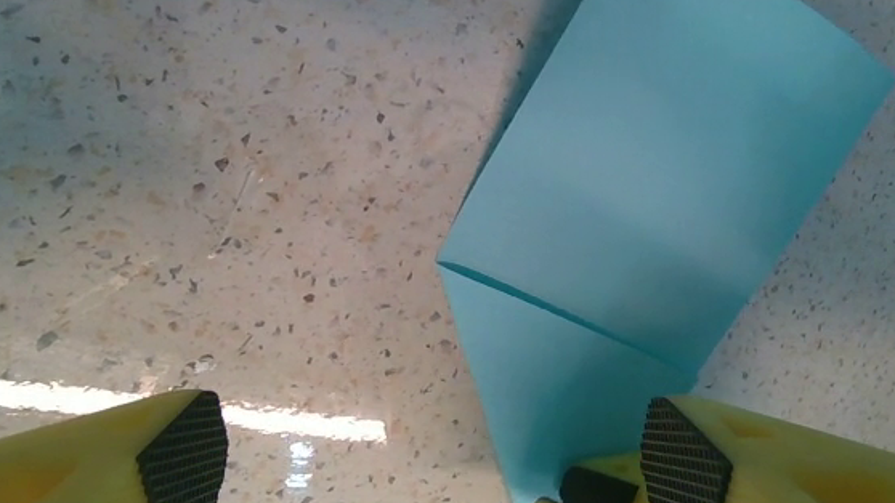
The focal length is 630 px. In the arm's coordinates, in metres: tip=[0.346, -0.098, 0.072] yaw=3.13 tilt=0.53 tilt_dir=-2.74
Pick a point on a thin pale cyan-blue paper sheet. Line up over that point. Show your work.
Thin pale cyan-blue paper sheet: at (698, 106)
Going straight down, the gripper lands at: (308, 277)
Gap right in the picture ≈ 0.120 m
Gap up in the picture ≈ 0.033 m
Picture right, in the arm's axes = (cos(yaw), sin(yaw)) = (cos(3.13), sin(3.13)) = (-1.000, 0.012)
Picture up, in the arm's axes = (-sin(yaw), cos(yaw)) = (-0.012, -1.000)
Move = gap right · picture right + gap up · picture up = 0.120 · (-1.000, 0.012) + 0.033 · (-0.012, -1.000) = (-0.120, -0.032) m
Target = tip + move = (0.346, -0.098) + (-0.120, -0.032) = (0.226, -0.130) m
Distance to move = √((-0.120)² + (-0.032)²) = 0.124 m
Already lined up (within 0.02 m)? 0.124 ≥ 0.02, so no
